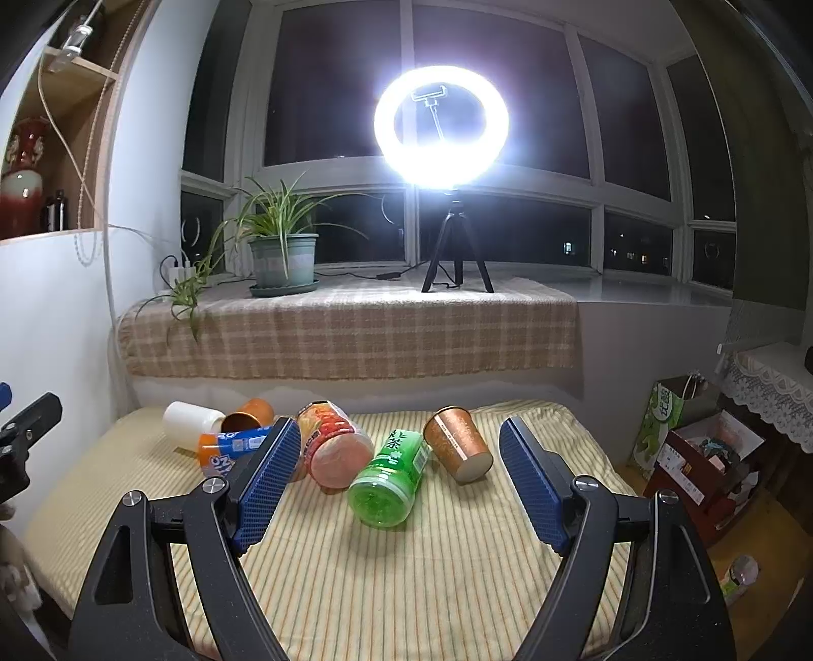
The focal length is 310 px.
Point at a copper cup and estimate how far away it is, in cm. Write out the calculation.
Location: (450, 430)
Opposite edges: (437, 455), (479, 433)
Span in pixels = sqrt((479 - 437)^2 + (455 - 433)^2) = 47 px
Actual span ≈ 5.7 cm
Distance from the camera = focal length * actual span / span in pixels = 310 * 5.7 / 47 = 37.6 cm
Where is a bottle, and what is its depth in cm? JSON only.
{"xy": [382, 492], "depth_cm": 26.8}
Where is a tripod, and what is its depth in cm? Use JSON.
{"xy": [456, 219], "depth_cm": 53.6}
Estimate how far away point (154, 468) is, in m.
0.324
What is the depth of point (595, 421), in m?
0.586
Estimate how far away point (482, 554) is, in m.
0.240
